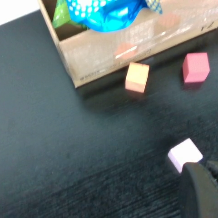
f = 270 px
Q: Does the pink cube at x=196, y=67 measure less than 3in from side to side?
[1] Yes [2] No
A: 1
Q: Depth reading at the pink cube at x=196, y=67?
[1] 4.5in [2] 2.2in [3] 19.5in [4] 9.4in
A: 3
Q: Please tell me the depth of the table at x=19, y=127 as seen from the camera.
[1] 31.1in [2] 20.8in
A: 2
